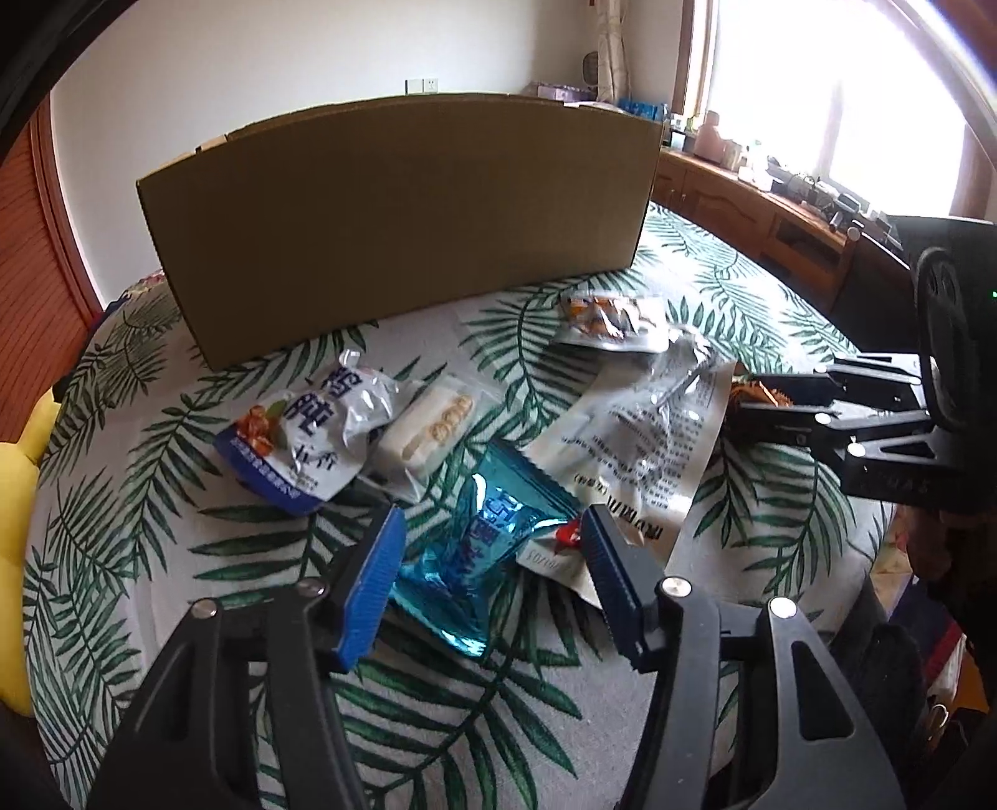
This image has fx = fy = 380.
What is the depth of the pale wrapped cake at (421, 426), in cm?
15.2
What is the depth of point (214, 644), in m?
0.049
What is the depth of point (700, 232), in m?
0.369
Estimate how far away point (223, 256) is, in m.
0.137
